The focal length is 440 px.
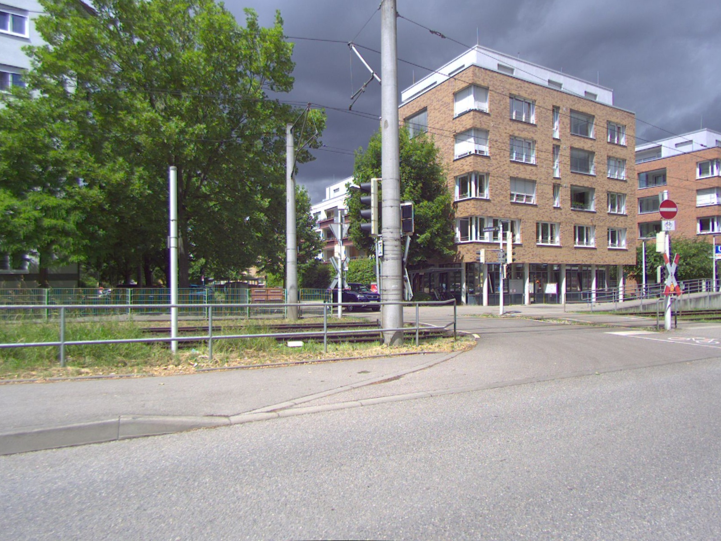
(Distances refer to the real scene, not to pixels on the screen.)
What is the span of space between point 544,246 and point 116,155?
2804 centimetres

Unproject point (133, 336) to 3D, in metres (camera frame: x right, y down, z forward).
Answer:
(-3.92, 1.09, 7.54)

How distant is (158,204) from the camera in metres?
19.6

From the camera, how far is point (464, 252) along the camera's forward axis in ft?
97.0

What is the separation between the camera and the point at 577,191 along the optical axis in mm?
37067

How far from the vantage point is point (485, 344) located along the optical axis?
30.9 ft

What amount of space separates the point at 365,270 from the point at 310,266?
974 centimetres

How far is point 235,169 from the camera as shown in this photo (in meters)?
17.8

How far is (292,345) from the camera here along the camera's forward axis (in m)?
8.45

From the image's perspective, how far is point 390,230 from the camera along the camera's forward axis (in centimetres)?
888

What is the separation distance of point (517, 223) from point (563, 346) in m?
23.5

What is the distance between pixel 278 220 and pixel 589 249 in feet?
85.3

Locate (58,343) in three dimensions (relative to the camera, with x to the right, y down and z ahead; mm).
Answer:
(-4202, 974, 6051)

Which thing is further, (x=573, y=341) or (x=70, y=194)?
(x=70, y=194)

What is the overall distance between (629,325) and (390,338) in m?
8.94

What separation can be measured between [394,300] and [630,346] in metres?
5.34

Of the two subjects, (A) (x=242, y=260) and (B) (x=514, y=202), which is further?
(B) (x=514, y=202)

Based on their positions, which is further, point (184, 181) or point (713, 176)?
point (713, 176)

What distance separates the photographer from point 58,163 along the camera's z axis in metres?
17.0

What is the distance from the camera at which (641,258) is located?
40768mm

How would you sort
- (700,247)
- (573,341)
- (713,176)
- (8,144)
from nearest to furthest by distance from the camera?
(573,341) < (8,144) < (700,247) < (713,176)

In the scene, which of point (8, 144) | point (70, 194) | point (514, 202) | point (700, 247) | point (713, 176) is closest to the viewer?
point (8, 144)

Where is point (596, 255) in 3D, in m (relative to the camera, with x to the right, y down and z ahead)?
(18.73, -1.12, 35.85)
